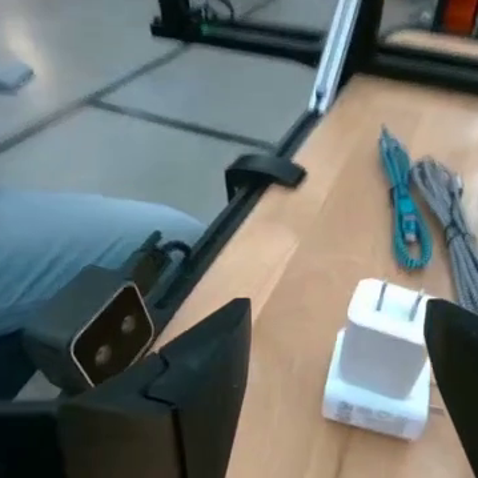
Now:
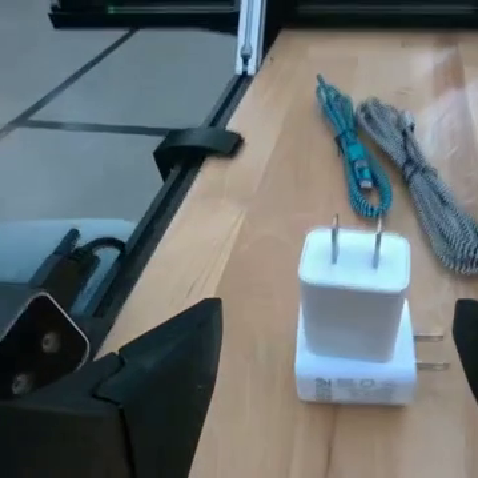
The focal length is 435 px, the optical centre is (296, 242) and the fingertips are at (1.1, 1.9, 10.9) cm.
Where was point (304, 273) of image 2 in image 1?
[351, 313]
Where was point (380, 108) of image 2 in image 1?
[434, 168]
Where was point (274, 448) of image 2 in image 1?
[295, 453]
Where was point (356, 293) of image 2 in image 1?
[390, 338]
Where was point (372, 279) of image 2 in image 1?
[407, 330]
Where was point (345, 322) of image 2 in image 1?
[377, 361]
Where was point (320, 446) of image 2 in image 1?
[332, 460]
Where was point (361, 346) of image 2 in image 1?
[385, 382]
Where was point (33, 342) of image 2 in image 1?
[116, 321]
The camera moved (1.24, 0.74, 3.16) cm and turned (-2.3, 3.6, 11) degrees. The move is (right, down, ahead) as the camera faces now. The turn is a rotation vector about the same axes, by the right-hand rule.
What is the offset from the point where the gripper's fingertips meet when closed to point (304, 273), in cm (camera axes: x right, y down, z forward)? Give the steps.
In image 1: (351, 313)
Lens distortion: small
With the camera's turn undone = (351, 313) rotated by (2.3, -3.6, -11) degrees = (334, 286)
Shift in x = 334 - 304 = 30 px
Pixels from centre = 334 - 296 = 38 px
Depth = (focal length * move right - pixels from centre * move ahead) / shift = (435 * 1.24 - 38 * 3.16) / 30 = (539.4 - 120.08) / 30 = 419.32 / 30 = 14.0 cm
Right of the camera = (x - centre x) * depth / focal length = (304 - 296) * 14.0 / 435 = 0.3 cm
Down from the camera = (y - centre y) * depth / focal length = (273 - 242) * 14.0 / 435 = 1.0 cm
From the fingertips = (right, down, depth) - fingertips = (0.3, 1.0, 14.0) - (1.1, 1.9, 10.9) = (-0.8, -0.9, 3.1) cm
Between the fingers? no
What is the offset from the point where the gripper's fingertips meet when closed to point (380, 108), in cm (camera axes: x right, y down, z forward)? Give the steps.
In image 1: (434, 168)
Lens distortion: small
With the camera's turn undone = (434, 168) rotated by (2.3, -3.6, -11) degrees = (388, 129)
Shift in y = 129 - 108 = 21 px
Pixels from centre = 129 - 242 = -113 px
Depth = (focal length * move down - pixels from centre * move ahead) / shift = (435 * 0.74 - (-113) * 3.16) / 21 = (321.9 - (-357.08)) / 21 = 678.98 / 21 = 32.3 cm
Right of the camera = (x - centre x) * depth / focal length = (380 - 296) * 32.3 / 435 = 6.2 cm
Down from the camera = (y - centre y) * depth / focal length = (108 - 242) * 32.3 / 435 = -9.9 cm
From the fingertips = (right, down, depth) - fingertips = (6.2, -9.9, 32.3) - (1.1, 1.9, 10.9) = (5.1, -11.8, 21.4) cm
Between the fingers? no
